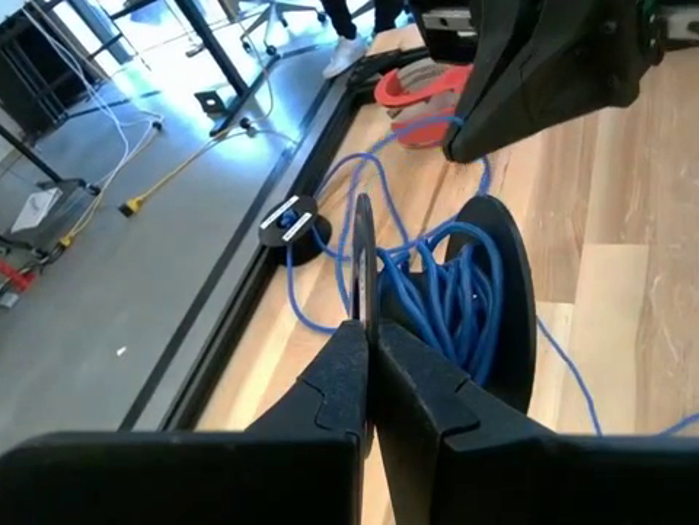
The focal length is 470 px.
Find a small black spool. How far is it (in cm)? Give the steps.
Pixel: (283, 235)
Edge pixels: (278, 206), (311, 258)
Size in pixels = √((311 - 278)² + (258 - 206)²) = 62 px
Real size ≈ 6.4 cm
Depth = focal length · real size / size in pixels = 470 · 6.4 / 62 = 48.5 cm
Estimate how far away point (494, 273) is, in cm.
12.6
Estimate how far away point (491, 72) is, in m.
0.198
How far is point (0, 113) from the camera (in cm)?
395.8
